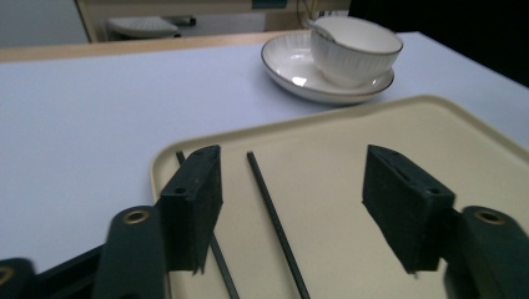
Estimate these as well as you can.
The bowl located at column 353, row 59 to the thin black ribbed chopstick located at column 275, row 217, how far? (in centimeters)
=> approximately 20.5 cm
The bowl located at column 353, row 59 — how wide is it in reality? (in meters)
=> approximately 0.102 m
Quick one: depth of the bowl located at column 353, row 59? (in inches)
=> approximately 12.0 in
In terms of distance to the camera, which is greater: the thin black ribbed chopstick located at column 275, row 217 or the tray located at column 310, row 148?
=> the tray
